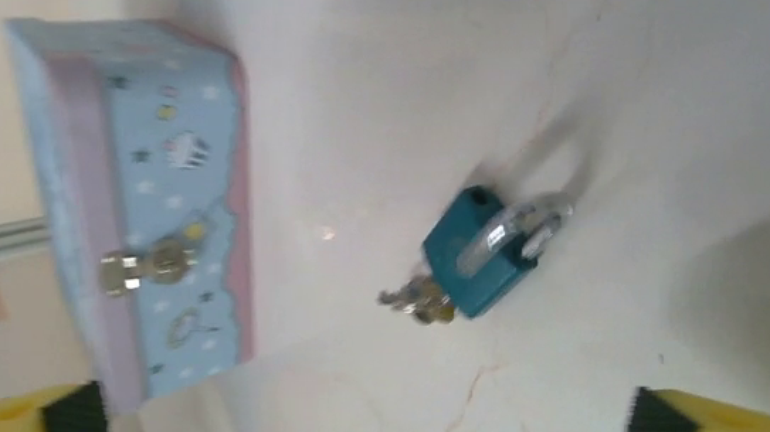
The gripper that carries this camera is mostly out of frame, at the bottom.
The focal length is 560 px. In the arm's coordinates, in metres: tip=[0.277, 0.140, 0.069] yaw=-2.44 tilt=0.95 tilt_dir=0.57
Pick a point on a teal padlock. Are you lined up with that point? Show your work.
Teal padlock: at (477, 261)
Going straight down, the gripper lands at: (574, 315)
Error right in the image ≈ -0.017 m
Error up in the image ≈ 0.011 m
Image right, in the arm's axes = (cos(yaw), sin(yaw)) = (cos(-2.44), sin(-2.44)) = (-0.764, -0.645)
Image up, in the arm's axes = (-sin(yaw), cos(yaw)) = (0.645, -0.764)
Move = error right * image right + error up * image up = -0.017 * (-0.764, -0.645) + 0.011 * (0.645, -0.764) = (0.020, 0.003) m
Target = tip + move = (0.277, 0.140) + (0.020, 0.003) = (0.297, 0.143) m
Length of the move = sqrt(0.020^2 + 0.003^2) = 0.02022 m
Lined up (within 0.02 m)? 0.02022 >= 0.02, so no
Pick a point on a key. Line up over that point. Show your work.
Key: at (416, 296)
Going straight down, the gripper lands at: (574, 315)
Error right in the image ≈ -0.052 m
Error up in the image ≈ -0.019 m (as if seen from straight overhead; perspective puts the point's pixel above the landing spot)
Image right, in the arm's axes = (cos(yaw), sin(yaw)) = (cos(-2.44), sin(-2.44)) = (-0.764, -0.645)
Image up, in the arm's axes = (-sin(yaw), cos(yaw)) = (0.645, -0.764)
Move = error right * image right + error up * image up = -0.052 * (-0.764, -0.645) + (-0.019) * (0.645, -0.764) = (0.027, 0.048) m
Target = tip + move = (0.277, 0.140) + (0.027, 0.048) = (0.304, 0.188) m
Length of the move = sqrt(0.027^2 + 0.048^2) = 0.055 m
Lined up before moving (within 0.02 m)? 0.055 >= 0.02, so no
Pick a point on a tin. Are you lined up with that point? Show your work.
Tin: at (162, 210)
Going straight down, the gripper lands at: (574, 315)
Error right in the image ≈ -0.174 m
Error up in the image ≈ -0.017 m (as if seen from straight overhead; perspective puts the point's pixel above the landing spot)
Image right, in the arm's axes = (cos(yaw), sin(yaw)) = (cos(-2.44), sin(-2.44)) = (-0.764, -0.645)
Image up, in the arm's axes = (-sin(yaw), cos(yaw)) = (0.645, -0.764)
Move = error right * image right + error up * image up = -0.174 * (-0.764, -0.645) + (-0.017) * (0.645, -0.764) = (0.122, 0.125) m
Target = tip + move = (0.277, 0.140) + (0.122, 0.125) = (0.399, 0.265) m
Length of the move = sqrt(0.122^2 + 0.125^2) = 0.175 m
Lined up (within 0.02 m)? 0.175 >= 0.02, so no
